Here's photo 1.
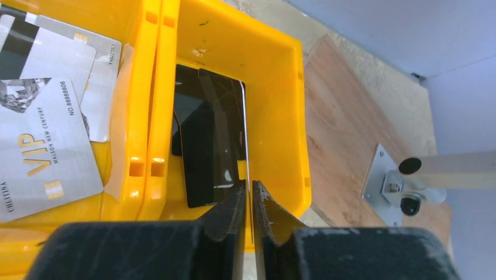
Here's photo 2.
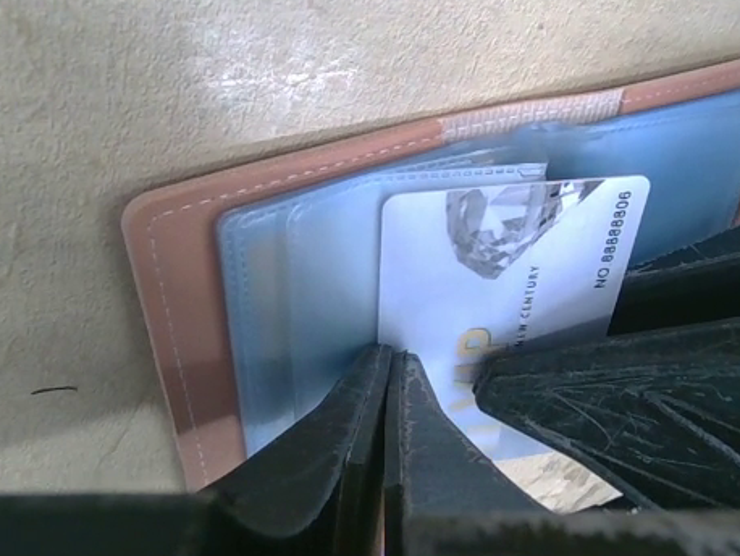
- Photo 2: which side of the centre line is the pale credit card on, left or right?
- Right
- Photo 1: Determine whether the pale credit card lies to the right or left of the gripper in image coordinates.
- Left
